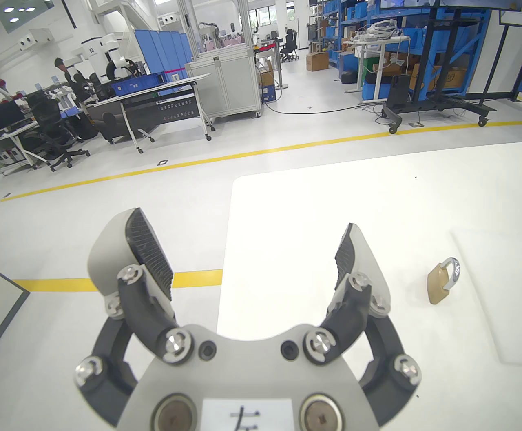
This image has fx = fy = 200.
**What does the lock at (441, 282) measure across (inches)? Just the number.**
1.3

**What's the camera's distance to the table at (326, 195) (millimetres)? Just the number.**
418

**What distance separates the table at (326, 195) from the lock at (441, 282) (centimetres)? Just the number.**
24.1

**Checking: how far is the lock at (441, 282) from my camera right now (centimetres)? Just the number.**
22.6

